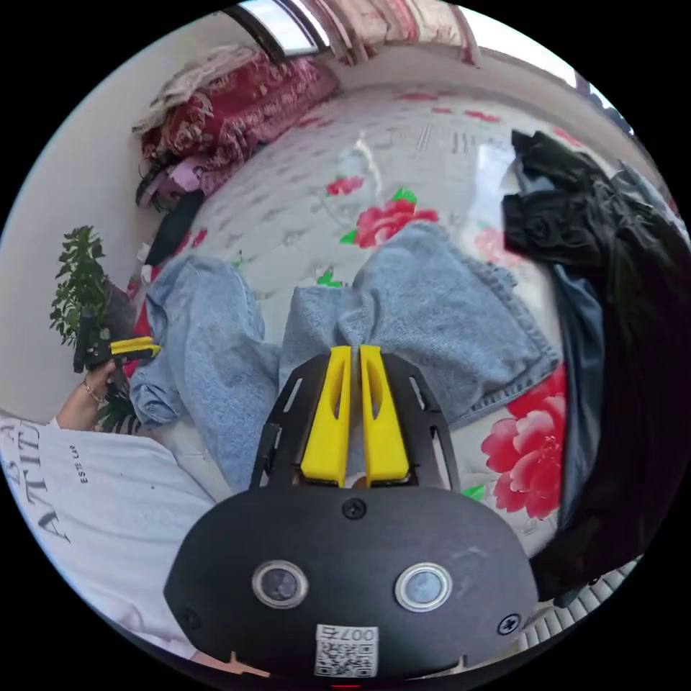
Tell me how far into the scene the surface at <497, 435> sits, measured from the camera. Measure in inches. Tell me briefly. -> Close to 7 inches.
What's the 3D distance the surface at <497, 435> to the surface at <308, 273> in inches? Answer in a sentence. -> I'd say 13 inches.
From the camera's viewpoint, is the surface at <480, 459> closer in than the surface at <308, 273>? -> Yes.
